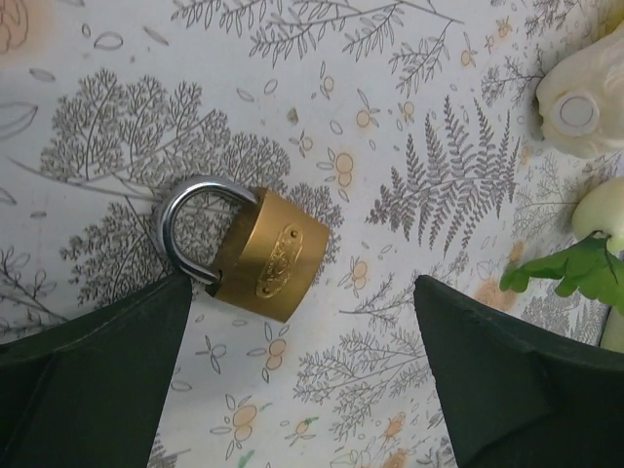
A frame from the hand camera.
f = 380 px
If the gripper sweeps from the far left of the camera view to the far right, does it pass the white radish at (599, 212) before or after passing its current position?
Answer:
after
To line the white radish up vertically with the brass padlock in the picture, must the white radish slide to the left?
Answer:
yes
